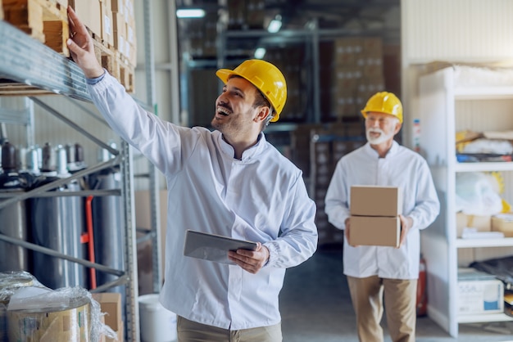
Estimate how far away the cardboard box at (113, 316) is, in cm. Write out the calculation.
Edge pixels: (115, 292), (115, 331)
Actual size: about 27.2 cm
Apparent size = 331 - 292 = 39 px
Focal length: about 560 px
Depth = focal length * actual size / apparent size = 560 * 27.2 / 39 = 390.6 cm
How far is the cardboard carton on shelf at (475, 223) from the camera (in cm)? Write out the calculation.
Edge pixels: (456, 224), (490, 224)
Actual size: about 37.0 cm
Apparent size = 490 - 456 = 34 px
Depth = focal length * actual size / apparent size = 560 * 37.0 / 34 = 609.4 cm
